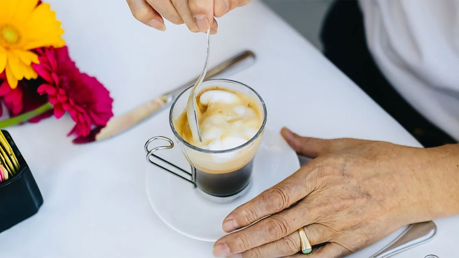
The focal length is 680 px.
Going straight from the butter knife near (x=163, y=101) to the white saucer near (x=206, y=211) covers 12 cm.
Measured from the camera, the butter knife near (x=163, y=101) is 62 cm away.
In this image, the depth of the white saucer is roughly 56 cm.
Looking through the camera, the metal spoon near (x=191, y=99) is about 51 cm away.
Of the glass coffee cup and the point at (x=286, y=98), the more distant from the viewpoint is the point at (x=286, y=98).
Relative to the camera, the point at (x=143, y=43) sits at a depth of 68 cm.
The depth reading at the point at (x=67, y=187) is 57 cm.
